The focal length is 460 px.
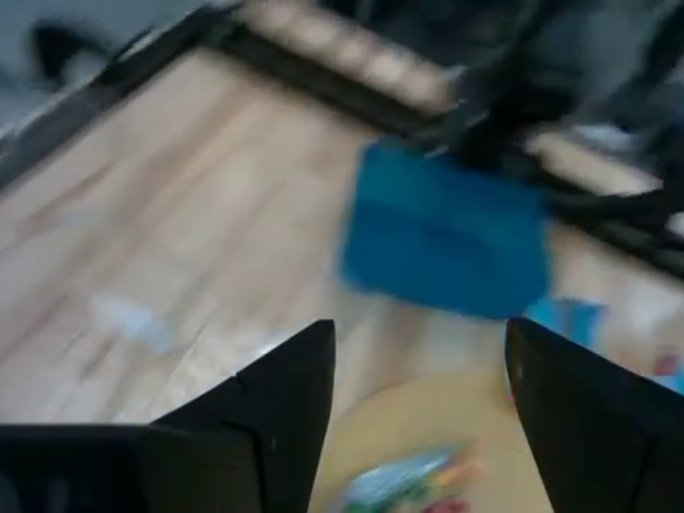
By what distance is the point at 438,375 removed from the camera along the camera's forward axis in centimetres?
38.2

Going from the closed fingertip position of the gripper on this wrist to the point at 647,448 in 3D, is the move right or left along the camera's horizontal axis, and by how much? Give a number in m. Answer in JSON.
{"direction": "right", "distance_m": 0.019}

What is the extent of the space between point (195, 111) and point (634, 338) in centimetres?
52.0

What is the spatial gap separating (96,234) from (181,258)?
6.8 cm

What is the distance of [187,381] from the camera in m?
0.335

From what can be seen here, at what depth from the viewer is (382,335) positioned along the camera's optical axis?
39.3cm

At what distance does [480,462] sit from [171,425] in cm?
33.8

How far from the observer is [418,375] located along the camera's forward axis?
37.8 cm

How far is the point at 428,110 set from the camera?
58.5 centimetres

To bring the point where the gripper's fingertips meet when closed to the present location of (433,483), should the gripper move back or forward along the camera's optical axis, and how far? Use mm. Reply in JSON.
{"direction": "forward", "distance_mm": 195}

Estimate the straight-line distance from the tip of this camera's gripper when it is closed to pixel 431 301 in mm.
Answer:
316

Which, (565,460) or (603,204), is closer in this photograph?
(565,460)

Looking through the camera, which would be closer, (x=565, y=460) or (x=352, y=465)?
(x=565, y=460)

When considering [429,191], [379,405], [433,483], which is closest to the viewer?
[433,483]

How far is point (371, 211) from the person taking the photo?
17.88 inches

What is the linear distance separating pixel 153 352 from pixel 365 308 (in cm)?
16.9

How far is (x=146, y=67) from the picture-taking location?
0.504 m

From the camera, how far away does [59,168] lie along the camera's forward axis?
1.360 feet

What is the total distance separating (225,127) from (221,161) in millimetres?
51

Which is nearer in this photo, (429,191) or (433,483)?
(433,483)

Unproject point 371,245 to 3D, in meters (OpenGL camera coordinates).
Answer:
(0.025, 0.009, -0.380)

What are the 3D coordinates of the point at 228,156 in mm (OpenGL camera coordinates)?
(-111, 100, -471)

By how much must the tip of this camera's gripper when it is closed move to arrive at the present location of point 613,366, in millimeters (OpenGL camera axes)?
(26, 2, 35)

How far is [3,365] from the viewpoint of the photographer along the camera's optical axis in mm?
316

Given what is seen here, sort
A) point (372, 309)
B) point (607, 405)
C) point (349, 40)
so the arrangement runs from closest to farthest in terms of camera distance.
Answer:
1. point (607, 405)
2. point (372, 309)
3. point (349, 40)

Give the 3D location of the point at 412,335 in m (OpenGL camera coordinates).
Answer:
(0.062, -0.069, -0.400)

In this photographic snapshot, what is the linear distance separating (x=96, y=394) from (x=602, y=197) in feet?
1.732
